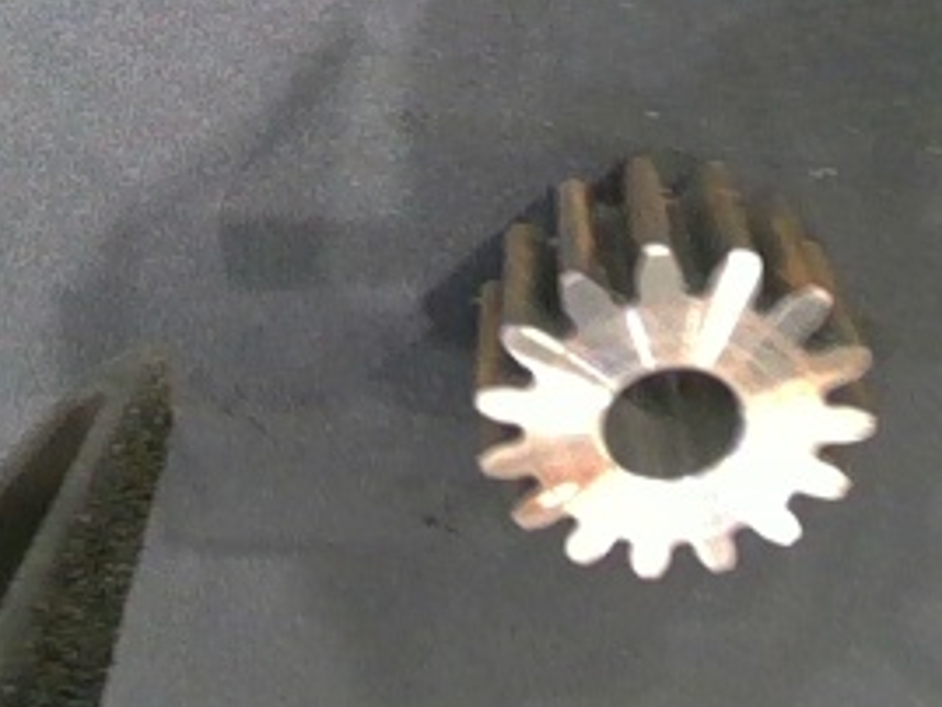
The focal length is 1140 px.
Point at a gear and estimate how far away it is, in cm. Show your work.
Location: (681, 425)
Endpoints: (476, 377), (871, 355)
Apparent size = sqrt((871 - 476)**2 + (377 - 355)**2) = 396 px
Real size ~ 4.0 cm
Distance = focal length * real size / apparent size = 1140 * 4.0 / 396 = 11.5 cm
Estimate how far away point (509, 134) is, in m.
0.127
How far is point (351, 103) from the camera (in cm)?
12.6
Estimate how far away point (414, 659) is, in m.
0.176
